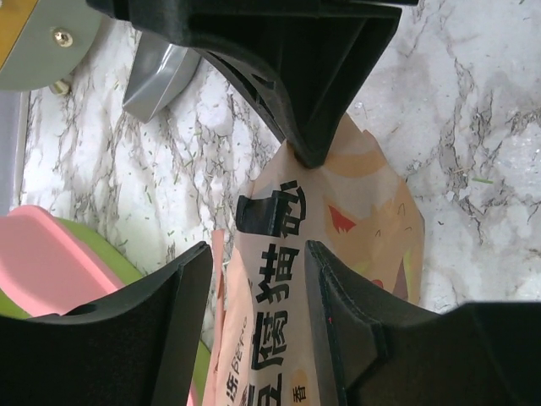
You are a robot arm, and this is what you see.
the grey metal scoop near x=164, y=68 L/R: left
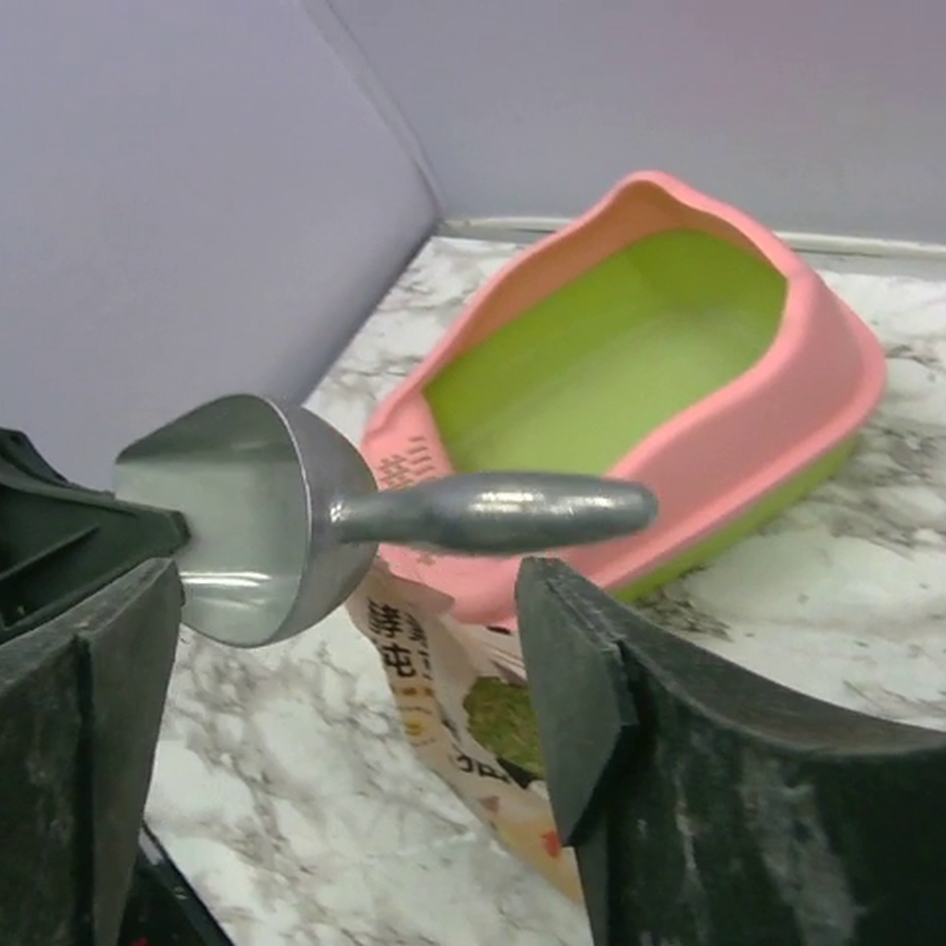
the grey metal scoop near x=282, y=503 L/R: left
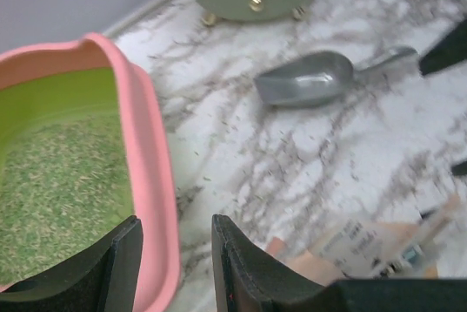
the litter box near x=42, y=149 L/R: left
